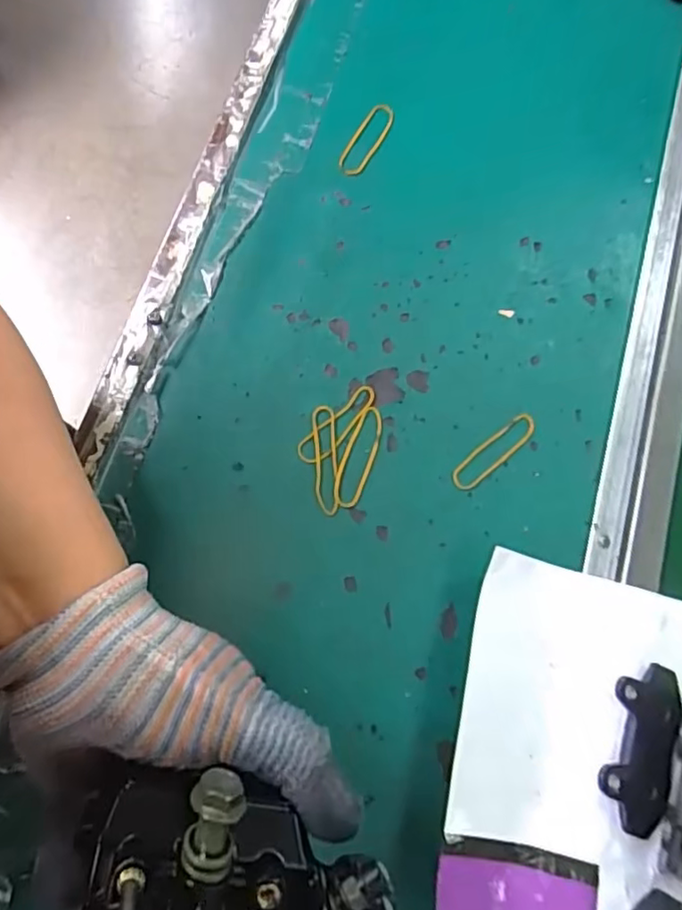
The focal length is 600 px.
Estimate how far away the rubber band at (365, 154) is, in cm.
38.6
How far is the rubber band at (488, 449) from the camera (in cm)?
33.6
